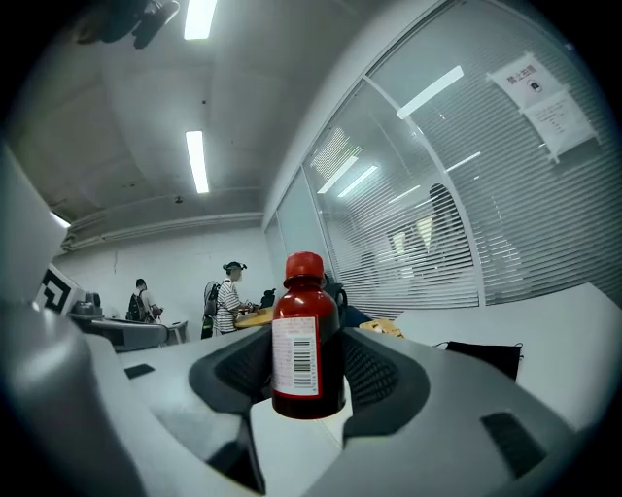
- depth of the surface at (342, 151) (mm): 1026
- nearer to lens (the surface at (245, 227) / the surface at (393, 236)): surface at (393, 236)
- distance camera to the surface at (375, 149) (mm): 790
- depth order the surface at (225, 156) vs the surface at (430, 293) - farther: surface at (225, 156)
